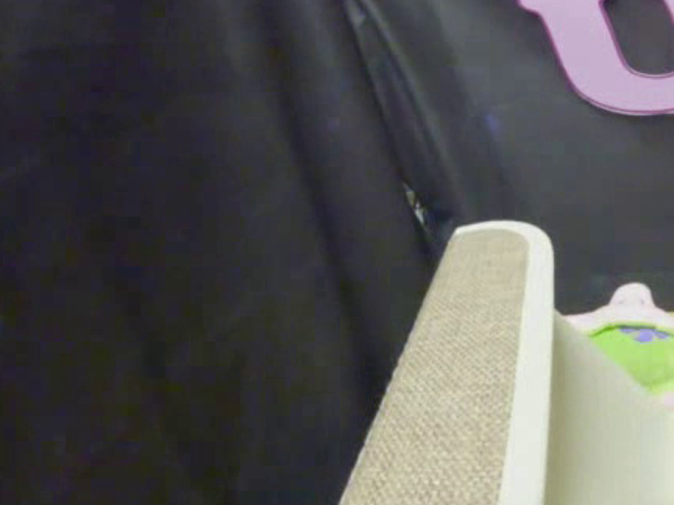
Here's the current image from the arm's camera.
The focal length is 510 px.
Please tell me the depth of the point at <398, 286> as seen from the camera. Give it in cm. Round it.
~79 centimeters

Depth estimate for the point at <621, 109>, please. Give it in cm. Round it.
~74 centimeters

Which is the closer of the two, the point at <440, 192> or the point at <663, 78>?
The point at <663, 78>

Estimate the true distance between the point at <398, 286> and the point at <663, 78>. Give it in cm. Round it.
~60 centimeters

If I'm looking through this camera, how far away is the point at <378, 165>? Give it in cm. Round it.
~81 centimeters

